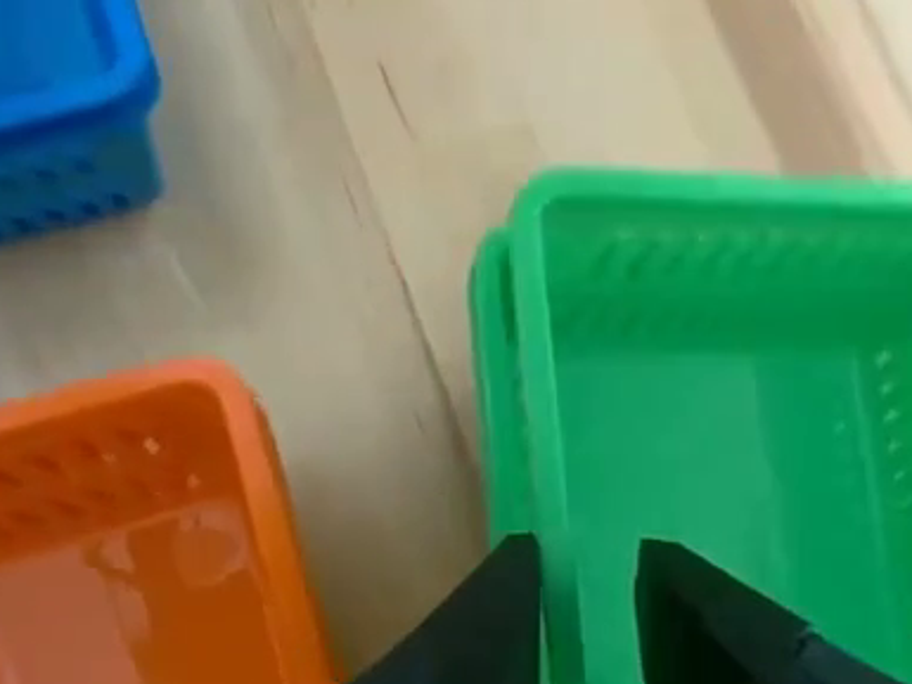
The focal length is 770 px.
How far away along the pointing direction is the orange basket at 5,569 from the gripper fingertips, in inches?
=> 2.1
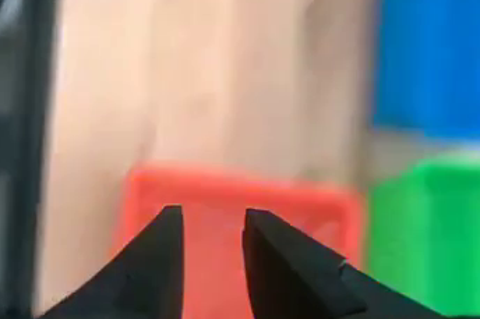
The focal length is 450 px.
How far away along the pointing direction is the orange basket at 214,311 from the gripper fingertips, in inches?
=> 4.3
